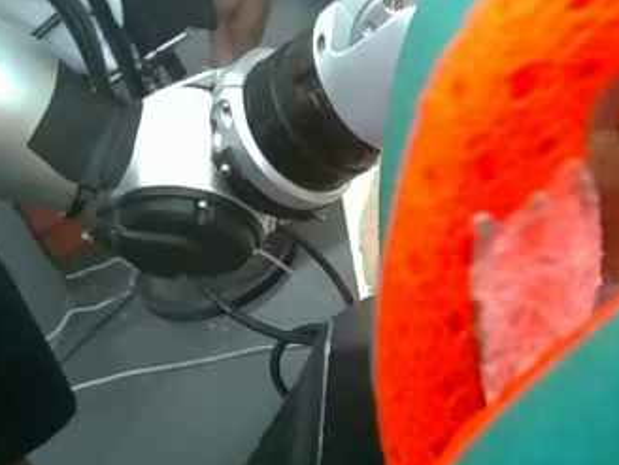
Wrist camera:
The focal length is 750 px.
need distance the surface at 155,208 to the surface at 270,99
Use centimetres. Leave out the unit.

6.4

Please identify which of the surface at 250,133 and the surface at 567,401 is nearest the camera.

surface at 567,401

What's the camera depth reading for the surface at 263,454 in centimetres? Leave out the unit.

7.3

Ranking the surface at 155,208 and the surface at 533,365 by distance from the camera, which comes out farther?

surface at 155,208

